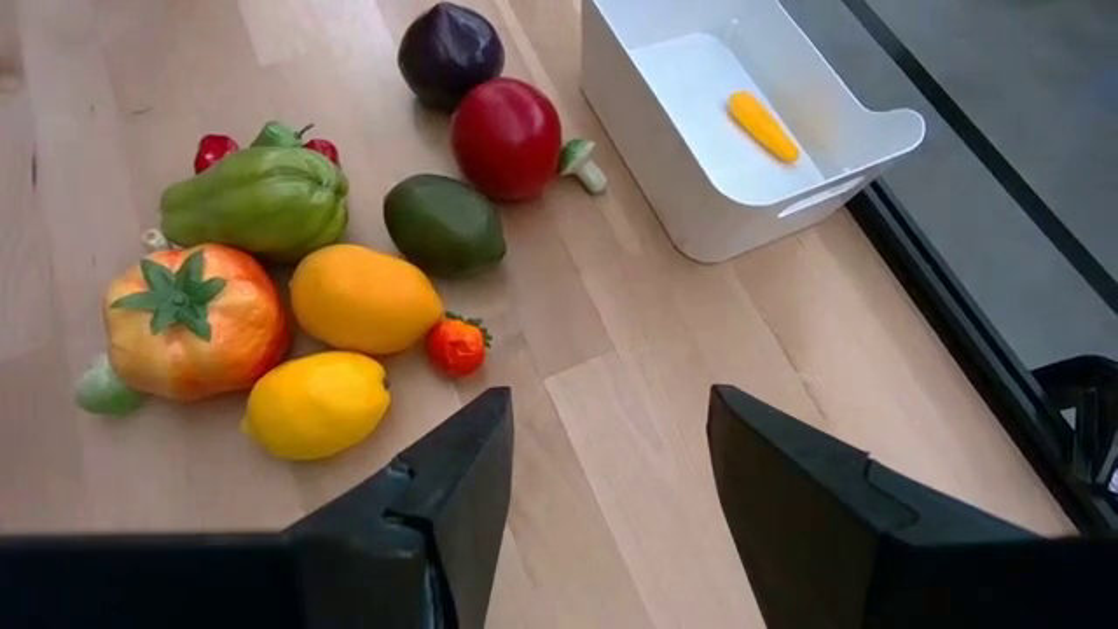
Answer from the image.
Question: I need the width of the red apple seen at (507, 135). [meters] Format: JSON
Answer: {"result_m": 0.066}

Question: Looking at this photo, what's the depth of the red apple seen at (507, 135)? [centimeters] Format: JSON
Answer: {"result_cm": 32.6}

